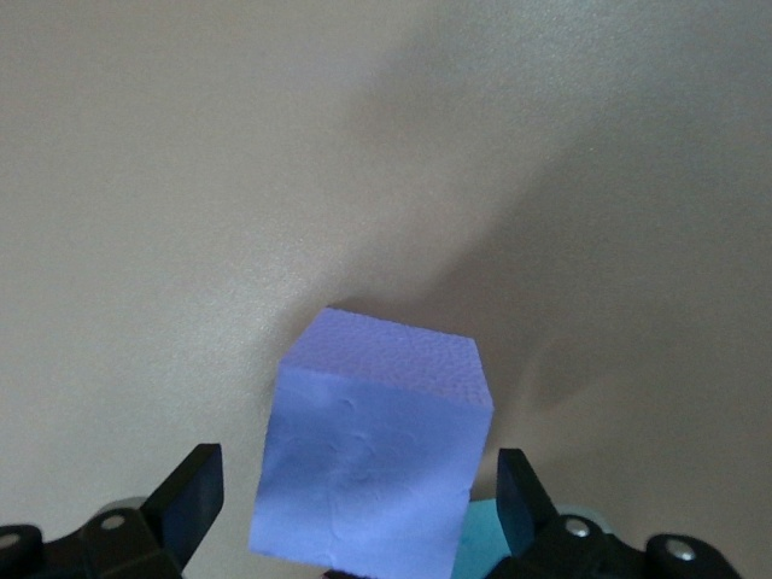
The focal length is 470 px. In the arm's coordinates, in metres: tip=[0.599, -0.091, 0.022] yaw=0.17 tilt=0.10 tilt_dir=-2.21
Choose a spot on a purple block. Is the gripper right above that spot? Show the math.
Purple block: pixel (373, 446)
Where the gripper would land: (360, 471)
Offset right in the picture ≈ 0.009 m
Offset up in the picture ≈ 0.027 m
Picture right, in the arm's axes = (cos(yaw), sin(yaw)) = (cos(0.17), sin(0.17)) = (0.986, 0.169)
Picture up, in the arm's axes = (-sin(yaw), cos(yaw)) = (-0.169, 0.986)
Move = offset right × picture right + offset up × picture up = 0.009 × (0.986, 0.169) + 0.027 × (-0.169, 0.986) = (0.004, 0.028) m
Target = tip + move = (0.599, -0.091) + (0.004, 0.028) = (0.603, -0.063) m
Length of the move = √(0.004² + 0.028²) = 0.028 m
Lined up (within 0.02 m)? 0.028 ≥ 0.02, so no
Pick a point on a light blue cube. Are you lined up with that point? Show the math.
Light blue cube: pixel (483, 536)
Where the gripper would land: (360, 471)
Offset right in the picture ≈ 0.043 m
Offset up in the picture ≈ -0.028 m
Picture right, in the arm's axes = (cos(yaw), sin(yaw)) = (cos(0.17), sin(0.17)) = (0.986, 0.169)
Picture up, in the arm's axes = (-sin(yaw), cos(yaw)) = (-0.169, 0.986)
Move = offset right × picture right + offset up × picture up = 0.043 × (0.986, 0.169) + (-0.028) × (-0.169, 0.986) = (0.047, -0.020) m
Target = tip + move = (0.599, -0.091) + (0.047, -0.020) = (0.646, -0.111) m
Length of the move = √(0.047² + (-0.020)²) = 0.051 m
Lined up (within 0.02 m)? 0.051 ≥ 0.02, so no
